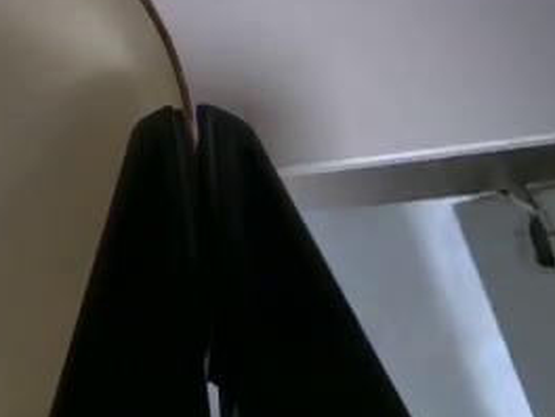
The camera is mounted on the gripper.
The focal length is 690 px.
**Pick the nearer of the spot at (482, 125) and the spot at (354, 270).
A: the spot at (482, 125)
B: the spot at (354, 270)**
A: the spot at (482, 125)

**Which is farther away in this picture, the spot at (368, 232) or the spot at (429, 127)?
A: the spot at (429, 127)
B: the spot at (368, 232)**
B: the spot at (368, 232)

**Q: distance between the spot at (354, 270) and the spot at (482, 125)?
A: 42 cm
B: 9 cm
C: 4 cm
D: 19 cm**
A: 42 cm

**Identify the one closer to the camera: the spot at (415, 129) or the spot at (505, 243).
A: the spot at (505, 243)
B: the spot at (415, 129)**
B: the spot at (415, 129)

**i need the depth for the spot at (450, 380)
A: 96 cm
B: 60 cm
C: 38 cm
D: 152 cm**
B: 60 cm

